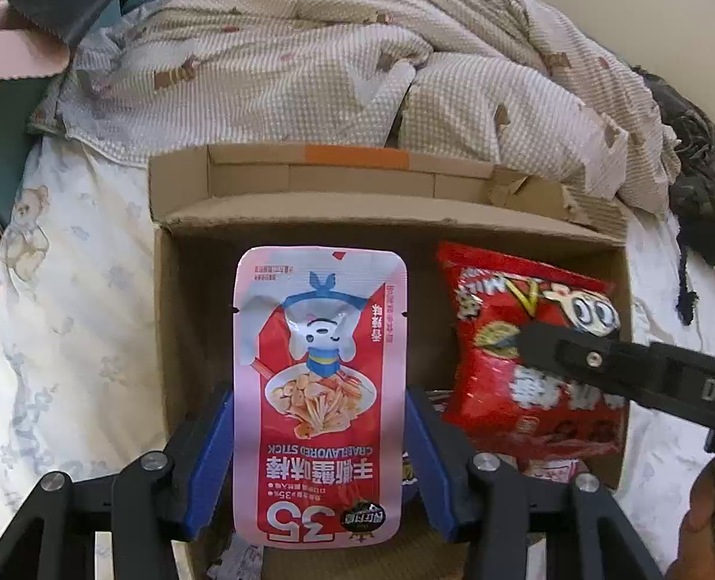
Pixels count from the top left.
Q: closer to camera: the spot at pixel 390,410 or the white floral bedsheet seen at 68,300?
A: spot at pixel 390,410
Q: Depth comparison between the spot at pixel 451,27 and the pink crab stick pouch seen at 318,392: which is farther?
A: spot at pixel 451,27
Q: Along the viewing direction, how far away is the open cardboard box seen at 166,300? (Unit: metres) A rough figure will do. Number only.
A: 0.12
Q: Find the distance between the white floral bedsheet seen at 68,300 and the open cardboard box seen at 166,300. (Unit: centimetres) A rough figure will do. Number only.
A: 22
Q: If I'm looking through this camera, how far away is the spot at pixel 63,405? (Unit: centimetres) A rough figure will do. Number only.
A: 20
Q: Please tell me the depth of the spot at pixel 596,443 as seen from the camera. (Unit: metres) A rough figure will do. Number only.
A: 0.13
